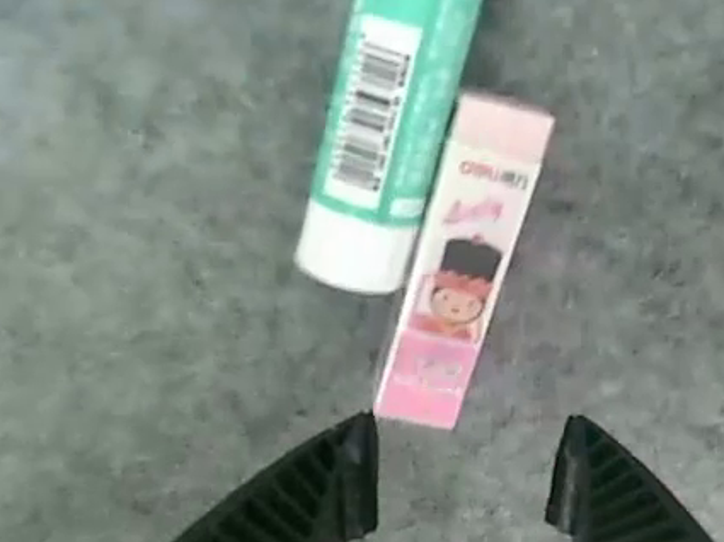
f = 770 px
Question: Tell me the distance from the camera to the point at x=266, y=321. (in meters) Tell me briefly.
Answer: I'd estimate 0.157 meters.

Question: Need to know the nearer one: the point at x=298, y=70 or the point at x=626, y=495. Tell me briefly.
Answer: Should be the point at x=626, y=495.

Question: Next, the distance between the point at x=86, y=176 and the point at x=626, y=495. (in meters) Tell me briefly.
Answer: I get 0.111 meters.

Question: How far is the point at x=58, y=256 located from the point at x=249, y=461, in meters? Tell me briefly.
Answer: It's about 0.056 meters.

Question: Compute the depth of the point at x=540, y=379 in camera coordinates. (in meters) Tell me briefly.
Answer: Looks like 0.158 meters.

